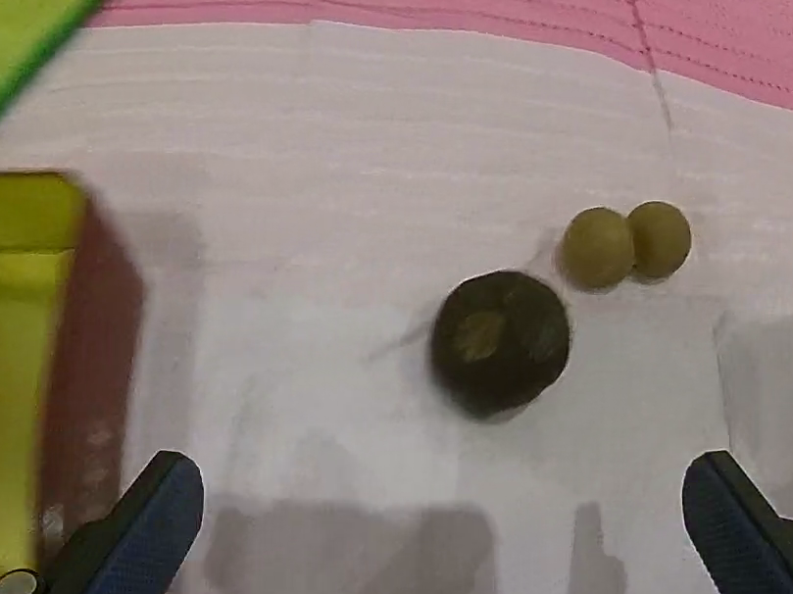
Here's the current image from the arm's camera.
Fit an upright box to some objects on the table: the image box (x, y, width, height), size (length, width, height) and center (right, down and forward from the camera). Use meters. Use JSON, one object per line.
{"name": "small green-brown fruit", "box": [560, 207, 74, 83], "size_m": [0.024, 0.020, 0.020], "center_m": [0.065, -0.014, 0.190]}
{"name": "small green-brown fruit", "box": [627, 201, 65, 78], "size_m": [0.022, 0.020, 0.019], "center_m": [0.088, -0.018, 0.193]}

